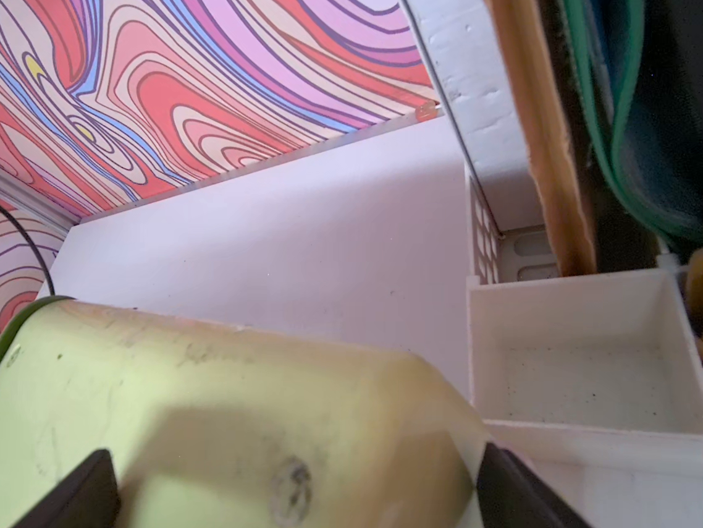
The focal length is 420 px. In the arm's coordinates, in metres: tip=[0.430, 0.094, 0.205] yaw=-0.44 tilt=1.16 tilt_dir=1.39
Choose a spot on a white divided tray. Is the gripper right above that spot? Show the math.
White divided tray: at (587, 387)
Going straight down, the gripper lands at: (309, 475)
Gap right in the image: about 0.069 m
Gap up in the image: about 0.060 m
Image right, in the arm's axes = (cos(yaw), sin(yaw)) = (cos(-0.44), sin(-0.44)) = (0.905, -0.426)
Image up, in the arm's axes = (-sin(yaw), cos(yaw)) = (0.426, 0.905)
Move = gap right * image right + gap up * image up = 0.069 * (0.905, -0.426) + 0.060 * (0.426, 0.905) = (0.088, 0.025) m
New position = tip + move = (0.430, 0.094) + (0.088, 0.025) = (0.518, 0.119) m
Length of the move = sqrt(0.088^2 + 0.025^2) = 0.091 m
Lined up (within 0.02 m)? 0.091 >= 0.02, so no
